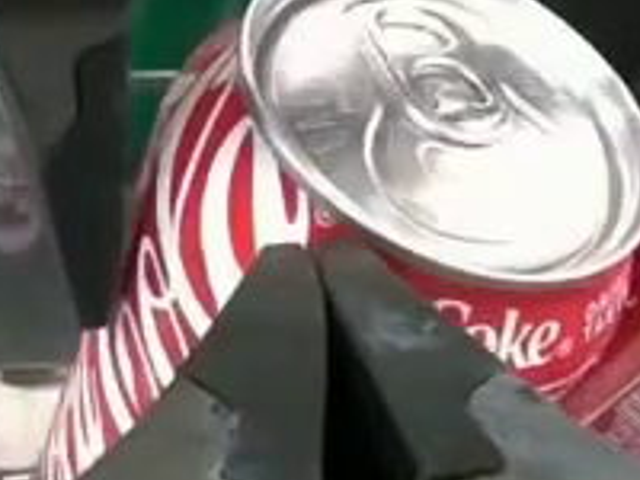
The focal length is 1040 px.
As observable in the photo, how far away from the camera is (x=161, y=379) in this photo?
0.437ft

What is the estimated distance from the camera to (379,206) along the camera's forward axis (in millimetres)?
117

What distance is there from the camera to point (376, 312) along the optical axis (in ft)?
0.287

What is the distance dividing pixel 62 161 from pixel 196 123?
0.018 metres

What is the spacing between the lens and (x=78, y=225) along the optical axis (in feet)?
0.427

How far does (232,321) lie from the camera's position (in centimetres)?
8.4

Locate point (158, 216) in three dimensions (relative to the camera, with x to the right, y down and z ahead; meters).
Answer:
(-0.021, -0.003, 0.133)

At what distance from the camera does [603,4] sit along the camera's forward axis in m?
0.158

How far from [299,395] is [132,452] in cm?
1.3

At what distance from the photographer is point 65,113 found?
11.6 centimetres

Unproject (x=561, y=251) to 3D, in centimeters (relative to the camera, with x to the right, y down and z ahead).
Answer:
(2.7, 0.1, 12.3)

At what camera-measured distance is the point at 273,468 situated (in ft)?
0.209

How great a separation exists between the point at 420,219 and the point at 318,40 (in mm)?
29

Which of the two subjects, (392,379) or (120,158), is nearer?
(392,379)

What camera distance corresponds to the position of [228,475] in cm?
6.2

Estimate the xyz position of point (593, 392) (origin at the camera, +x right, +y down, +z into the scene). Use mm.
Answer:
(45, 25, 186)

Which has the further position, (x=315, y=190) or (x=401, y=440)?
(x=315, y=190)

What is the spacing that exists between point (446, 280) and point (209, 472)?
2.31 inches

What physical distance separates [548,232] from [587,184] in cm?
1.1

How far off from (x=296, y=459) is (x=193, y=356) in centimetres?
1.7
